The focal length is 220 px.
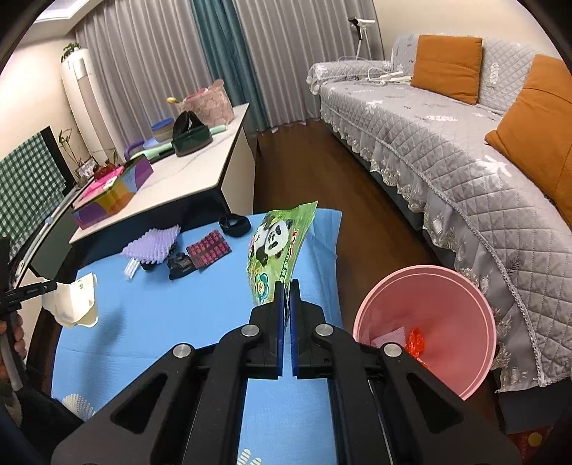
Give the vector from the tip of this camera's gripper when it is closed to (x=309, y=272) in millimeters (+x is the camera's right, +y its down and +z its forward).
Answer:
(35, 22, 210)

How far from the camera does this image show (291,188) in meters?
1.121

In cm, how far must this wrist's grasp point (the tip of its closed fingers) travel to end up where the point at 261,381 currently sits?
17.9

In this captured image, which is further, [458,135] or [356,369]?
[458,135]

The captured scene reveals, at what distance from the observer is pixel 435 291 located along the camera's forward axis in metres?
0.334

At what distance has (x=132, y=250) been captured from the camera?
0.351m

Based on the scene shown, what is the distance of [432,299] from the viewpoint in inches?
13.64

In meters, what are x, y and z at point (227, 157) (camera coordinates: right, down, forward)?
(-0.150, -0.199, 0.527)

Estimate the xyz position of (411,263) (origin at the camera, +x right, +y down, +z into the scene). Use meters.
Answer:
(0.418, 0.094, 0.644)

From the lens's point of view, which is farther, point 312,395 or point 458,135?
point 458,135

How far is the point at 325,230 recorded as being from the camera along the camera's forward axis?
49.3 centimetres

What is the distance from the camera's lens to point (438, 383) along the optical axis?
1.78 inches

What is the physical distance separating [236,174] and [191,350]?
1.905 feet

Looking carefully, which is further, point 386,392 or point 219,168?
point 219,168

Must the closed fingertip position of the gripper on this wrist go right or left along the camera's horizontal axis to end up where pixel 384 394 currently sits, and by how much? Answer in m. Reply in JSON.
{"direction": "right", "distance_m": 0.031}

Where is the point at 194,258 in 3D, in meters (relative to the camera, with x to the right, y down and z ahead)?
(-0.171, 0.043, 0.382)

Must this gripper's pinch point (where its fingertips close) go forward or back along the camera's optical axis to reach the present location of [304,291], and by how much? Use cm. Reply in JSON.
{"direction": "forward", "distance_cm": 18.6}

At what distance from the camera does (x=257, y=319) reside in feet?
0.296

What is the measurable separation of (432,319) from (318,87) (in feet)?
5.259

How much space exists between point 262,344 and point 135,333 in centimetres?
37.8

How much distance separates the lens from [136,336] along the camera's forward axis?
300 millimetres

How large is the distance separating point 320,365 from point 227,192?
45.2cm

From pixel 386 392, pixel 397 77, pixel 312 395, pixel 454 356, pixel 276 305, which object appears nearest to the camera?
pixel 386 392

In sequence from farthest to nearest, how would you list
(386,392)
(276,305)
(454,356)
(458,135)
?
(458,135) → (454,356) → (276,305) → (386,392)

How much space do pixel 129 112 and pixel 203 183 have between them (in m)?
2.252

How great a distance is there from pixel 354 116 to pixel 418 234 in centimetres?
60.5

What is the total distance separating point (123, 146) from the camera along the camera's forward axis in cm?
164.9
